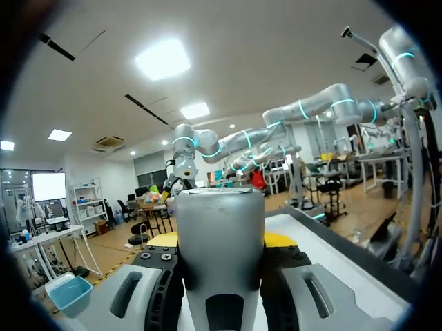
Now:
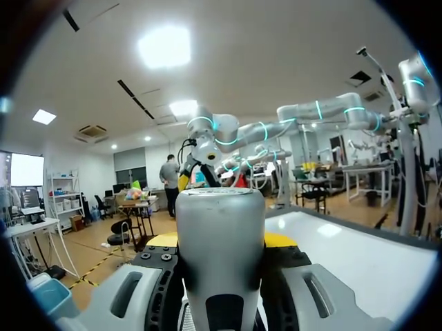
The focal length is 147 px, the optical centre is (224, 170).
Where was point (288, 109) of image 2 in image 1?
[272, 113]
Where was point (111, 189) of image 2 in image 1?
[133, 193]
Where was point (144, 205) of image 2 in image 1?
[161, 207]
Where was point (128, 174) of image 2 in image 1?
[149, 177]
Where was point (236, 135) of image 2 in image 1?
[218, 147]
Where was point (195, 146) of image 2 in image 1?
[174, 165]
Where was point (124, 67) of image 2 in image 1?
[128, 82]
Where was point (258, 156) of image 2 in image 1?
[263, 155]
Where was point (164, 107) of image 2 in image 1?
[176, 113]
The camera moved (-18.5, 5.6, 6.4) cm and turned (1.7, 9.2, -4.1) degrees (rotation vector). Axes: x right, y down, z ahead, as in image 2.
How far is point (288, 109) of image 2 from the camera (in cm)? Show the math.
In image 1: (272, 113)
Lens distortion: too large to triangulate
Estimated depth ≈ 68.4 cm
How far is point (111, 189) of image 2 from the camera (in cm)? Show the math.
In image 1: (133, 193)
Lens distortion: too large to triangulate
Estimated depth ≈ 428.3 cm
